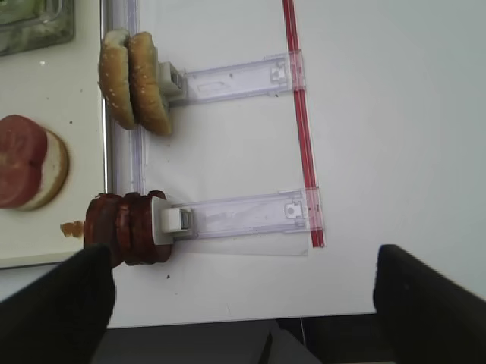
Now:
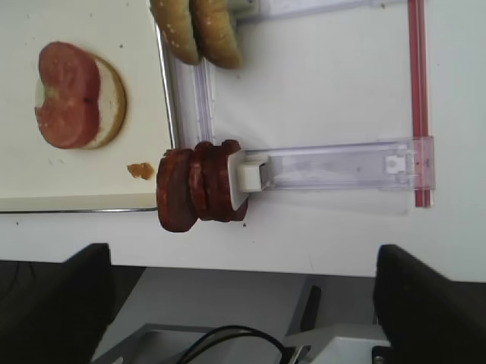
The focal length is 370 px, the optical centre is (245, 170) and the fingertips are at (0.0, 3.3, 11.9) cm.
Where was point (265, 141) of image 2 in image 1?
[189, 197]
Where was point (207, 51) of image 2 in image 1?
[141, 114]
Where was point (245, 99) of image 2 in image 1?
[173, 163]
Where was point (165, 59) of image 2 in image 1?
[107, 124]
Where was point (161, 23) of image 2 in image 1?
[105, 90]
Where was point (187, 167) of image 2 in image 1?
[115, 208]
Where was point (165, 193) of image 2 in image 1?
[92, 224]
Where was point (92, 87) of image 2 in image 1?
[38, 152]
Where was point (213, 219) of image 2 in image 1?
[137, 263]
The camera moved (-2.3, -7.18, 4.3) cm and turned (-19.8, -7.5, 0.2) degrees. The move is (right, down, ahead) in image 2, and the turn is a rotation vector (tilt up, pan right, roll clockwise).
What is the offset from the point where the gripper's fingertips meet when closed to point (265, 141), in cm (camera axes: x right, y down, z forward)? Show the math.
Match in image 1: (189, 197)
Lens distortion: small
Without the rotation = (189, 197) rotated by (19.8, 7.5, -0.2) degrees = (237, 67)
Disparity in y = 67 − 141 = -74 px
Pixels from centre = 67 − 170 = -103 px
Depth = (focal length × move down − pixels from centre × move ahead) ÷ disparity = (370 × (-7.18) − (-103) × 4.3) ÷ (-74) = (-2656.6 − (-442.9)) ÷ (-74) = -2213.7 ÷ (-74) = 29.9 cm
Right of the camera = (x − centre x) × depth ÷ focal length = (265 − 245) × 29.9 ÷ 370 = 1.6 cm
Down from the camera = (y − centre y) × depth ÷ focal length = (141 − 170) × 29.9 ÷ 370 = -2.3 cm
Offset = (right, down, depth) − fingertips = (1.6, -2.3, 29.9) − (0.0, 3.3, 11.9) = (1.6, -5.6, 18.0) cm
Between the fingers? no
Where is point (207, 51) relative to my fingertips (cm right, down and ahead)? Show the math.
Match in image 1: (141, 114)
Lens distortion: small
Without the rotation = (141, 114) rotated by (19.8, 7.5, -0.2) degrees = (182, -26)
Disparity in y = -26 − 51 = -77 px
Pixels from centre = -26 − 170 = -196 px
Depth = (focal length × move down − pixels from centre × move ahead) ÷ disparity = (370 × (-7.18) − (-196) × 4.3) ÷ (-77) = (-2656.6 − (-842.8)) ÷ (-77) = -1813.8 ÷ (-77) = 23.6 cm
Right of the camera = (x − centre x) × depth ÷ focal length = (207 − 245) × 23.6 ÷ 370 = -2.4 cm
Down from the camera = (y − centre y) × depth ÷ focal length = (51 − 170) × 23.6 ÷ 370 = -7.6 cm
Offset = (right, down, depth) − fingertips = (-2.4, -7.6, 23.6) − (0.0, 3.3, 11.9) = (-2.4, -10.9, 11.7) cm
Between the fingers? no
